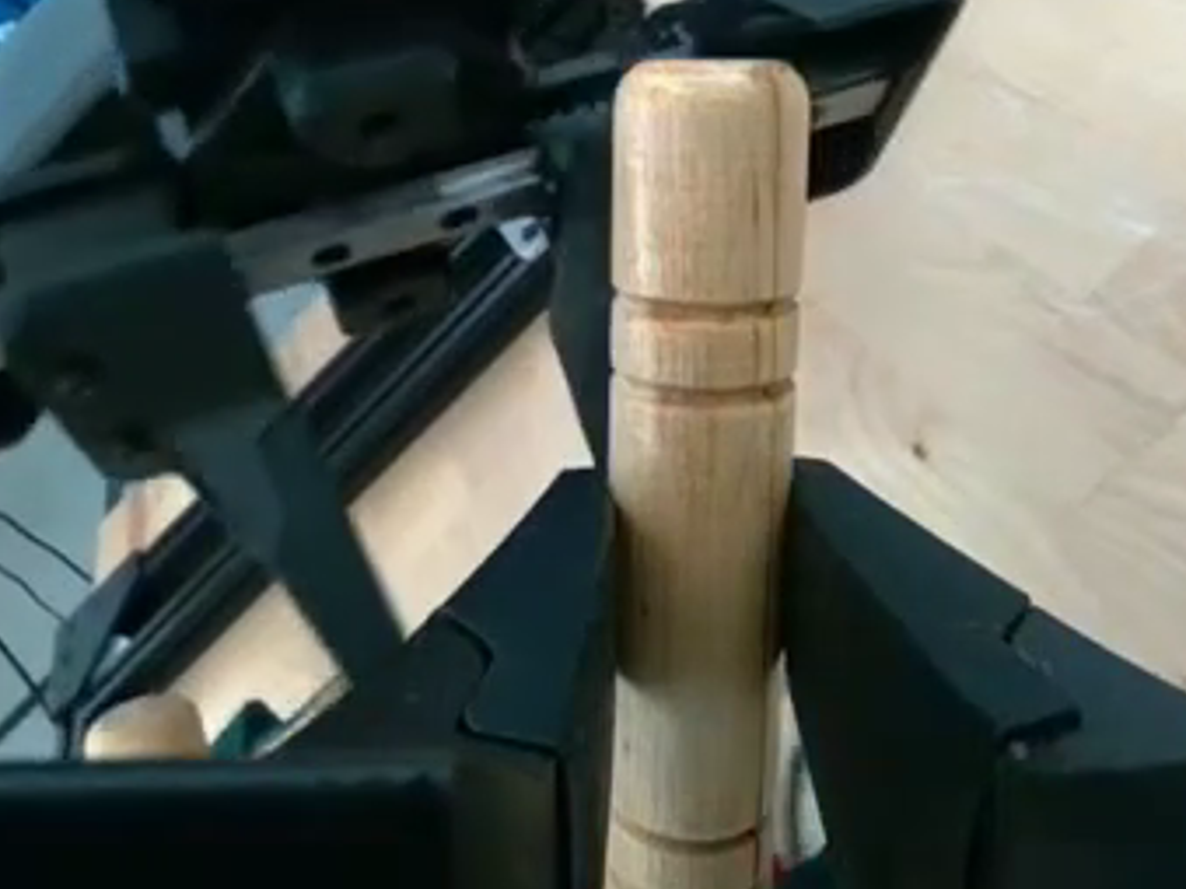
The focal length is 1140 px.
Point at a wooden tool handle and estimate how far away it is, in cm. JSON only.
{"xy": [711, 117], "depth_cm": 8.7}
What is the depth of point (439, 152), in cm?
16.5
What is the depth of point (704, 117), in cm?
8.7
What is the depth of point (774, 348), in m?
0.092
